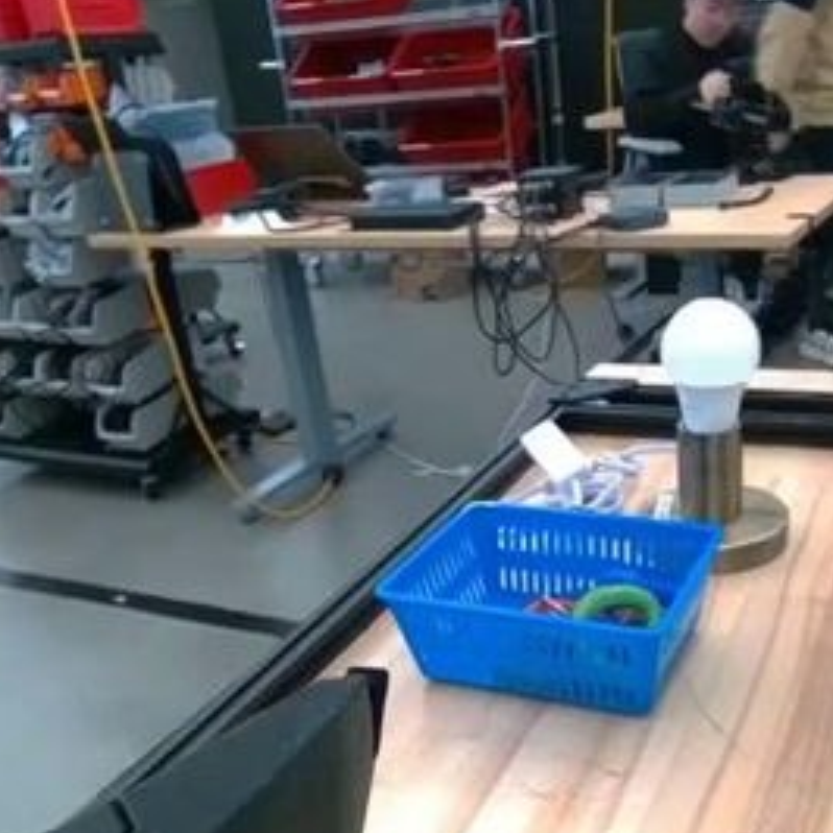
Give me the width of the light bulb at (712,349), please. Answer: Roughly 5.2cm.
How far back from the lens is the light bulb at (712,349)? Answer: 57.9cm, roughly.
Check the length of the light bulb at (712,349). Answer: Best guess, 7.7cm.
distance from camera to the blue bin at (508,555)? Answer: It's roughly 59.1cm from the lens.
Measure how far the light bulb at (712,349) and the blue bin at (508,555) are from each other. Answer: approx 16.6cm
